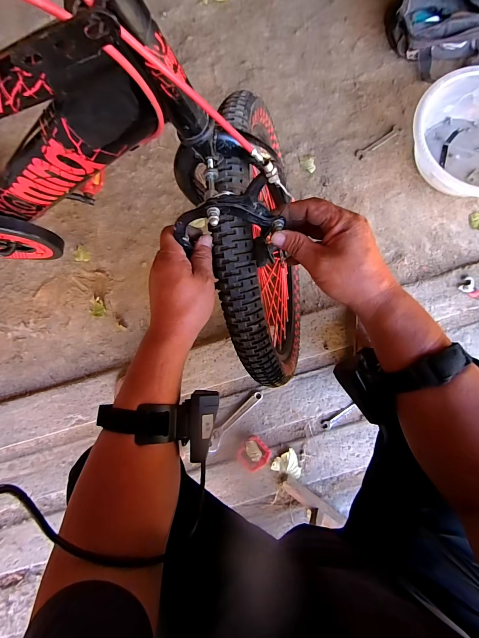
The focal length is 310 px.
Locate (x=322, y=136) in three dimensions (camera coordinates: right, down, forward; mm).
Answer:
(236, -518, 877)

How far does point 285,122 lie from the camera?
876 mm

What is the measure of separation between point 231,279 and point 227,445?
1.827 ft

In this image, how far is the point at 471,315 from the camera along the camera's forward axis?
789 mm

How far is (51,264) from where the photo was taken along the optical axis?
835 mm

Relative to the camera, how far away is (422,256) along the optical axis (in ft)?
2.733

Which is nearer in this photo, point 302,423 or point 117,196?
point 302,423

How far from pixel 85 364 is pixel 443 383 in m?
0.817

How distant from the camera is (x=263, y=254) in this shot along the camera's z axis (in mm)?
351

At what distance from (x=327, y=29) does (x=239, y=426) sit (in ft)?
3.759

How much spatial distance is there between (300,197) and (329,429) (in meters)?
0.629

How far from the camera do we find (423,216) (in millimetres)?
857

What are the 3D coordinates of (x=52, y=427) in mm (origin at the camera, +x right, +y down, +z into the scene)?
(-494, 286, 794)

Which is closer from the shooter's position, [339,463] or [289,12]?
[339,463]

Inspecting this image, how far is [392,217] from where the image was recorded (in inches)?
32.94

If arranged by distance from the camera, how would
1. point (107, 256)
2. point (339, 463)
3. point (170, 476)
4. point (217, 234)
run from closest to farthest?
point (170, 476)
point (217, 234)
point (339, 463)
point (107, 256)

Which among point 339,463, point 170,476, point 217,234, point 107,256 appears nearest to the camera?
point 170,476

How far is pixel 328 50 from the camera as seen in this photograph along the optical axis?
35.24 inches

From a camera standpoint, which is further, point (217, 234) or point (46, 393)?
point (46, 393)

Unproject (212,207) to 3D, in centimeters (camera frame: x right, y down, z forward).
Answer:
(-2.6, -10.8, 29.6)

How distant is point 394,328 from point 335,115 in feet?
2.800

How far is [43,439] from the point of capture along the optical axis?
2.598 feet

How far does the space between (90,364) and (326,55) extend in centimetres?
110.3
